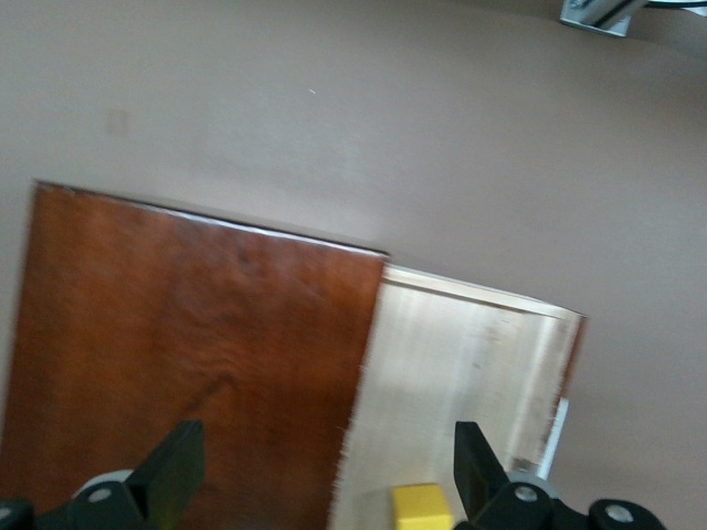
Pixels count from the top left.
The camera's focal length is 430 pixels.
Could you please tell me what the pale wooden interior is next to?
It is next to a reddish-brown wooden panel.
What distance is the block @ column 422, row 506 from the camera at in inches?
16.0 inches
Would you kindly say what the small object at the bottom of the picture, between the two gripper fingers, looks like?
It looks like a yellow block.
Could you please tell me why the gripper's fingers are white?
They're actually black.
